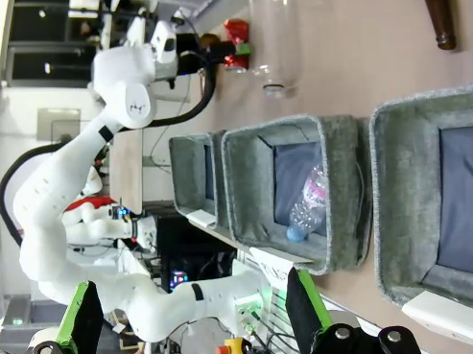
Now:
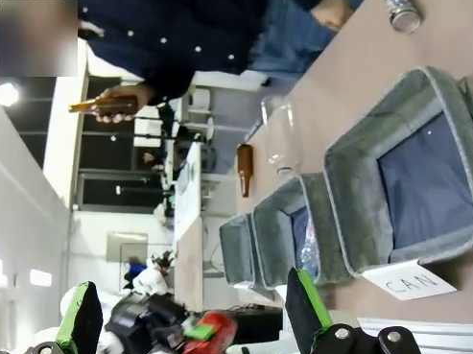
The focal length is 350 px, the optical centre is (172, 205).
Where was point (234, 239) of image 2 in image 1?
[188, 154]
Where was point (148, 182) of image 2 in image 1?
[82, 55]
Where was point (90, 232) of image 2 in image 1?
[20, 110]
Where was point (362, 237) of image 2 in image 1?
[399, 237]
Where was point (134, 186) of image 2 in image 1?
[68, 63]
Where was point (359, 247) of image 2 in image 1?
[393, 250]
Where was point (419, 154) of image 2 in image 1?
out of view
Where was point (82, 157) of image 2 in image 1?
[13, 31]
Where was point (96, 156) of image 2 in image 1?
[28, 29]
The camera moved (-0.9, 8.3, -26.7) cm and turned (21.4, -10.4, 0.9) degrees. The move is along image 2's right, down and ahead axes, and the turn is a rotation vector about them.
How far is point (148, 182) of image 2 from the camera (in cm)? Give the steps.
Match in image 1: (82, 55)
Lens distortion: too large to triangulate
Depth by eye ≈ 542.8 cm
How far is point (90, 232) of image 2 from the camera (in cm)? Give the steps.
Match in image 1: (20, 110)
Lens distortion: too large to triangulate
Depth by eye ≈ 539.6 cm
